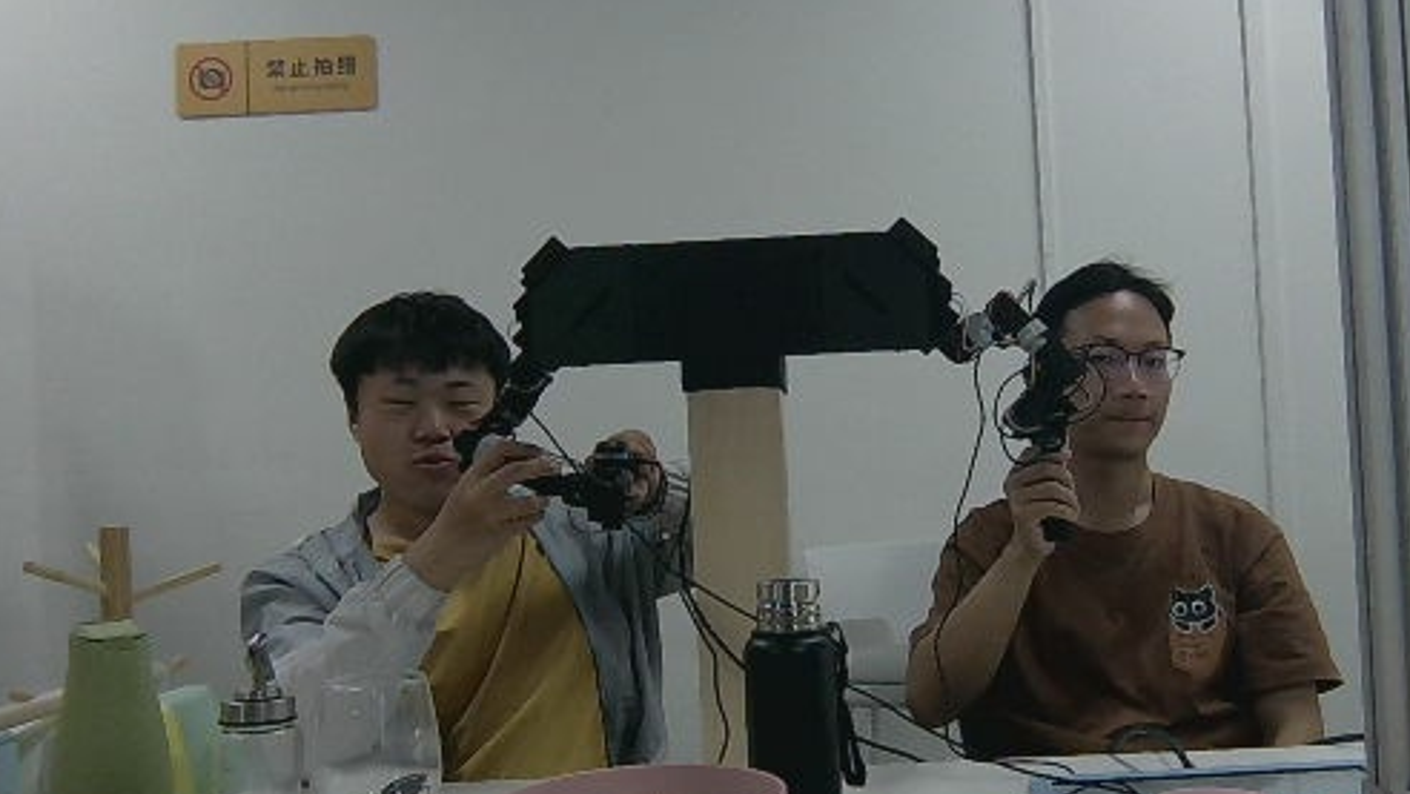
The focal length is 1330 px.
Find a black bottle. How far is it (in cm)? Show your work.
Pixel: (792, 652)
Opposite edges: (746, 712), (841, 712)
Span in pixels = 841 - 746 = 95 px
Actual span: about 7.2 cm
Distance from the camera = focal length * actual span / span in pixels = 1330 * 7.2 / 95 = 100.8 cm
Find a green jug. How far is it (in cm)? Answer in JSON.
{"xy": [110, 766], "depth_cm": 78.3}
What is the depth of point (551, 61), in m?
2.691
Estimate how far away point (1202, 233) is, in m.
2.628
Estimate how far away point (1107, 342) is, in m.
1.661
